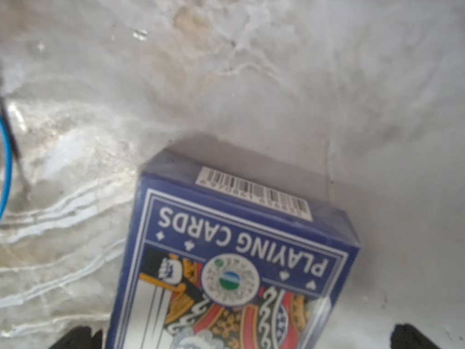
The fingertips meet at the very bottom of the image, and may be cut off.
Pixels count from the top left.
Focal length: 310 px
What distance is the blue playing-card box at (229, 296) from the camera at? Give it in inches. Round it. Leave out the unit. 3
